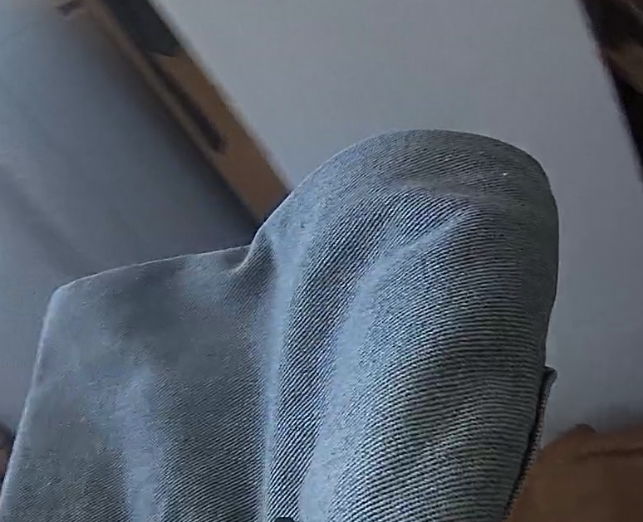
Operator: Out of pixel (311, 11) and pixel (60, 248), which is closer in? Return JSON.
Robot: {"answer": "pixel (311, 11)"}
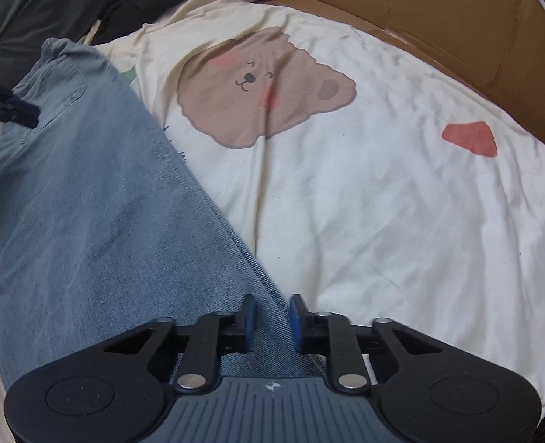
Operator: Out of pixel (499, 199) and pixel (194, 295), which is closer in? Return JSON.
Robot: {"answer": "pixel (194, 295)"}
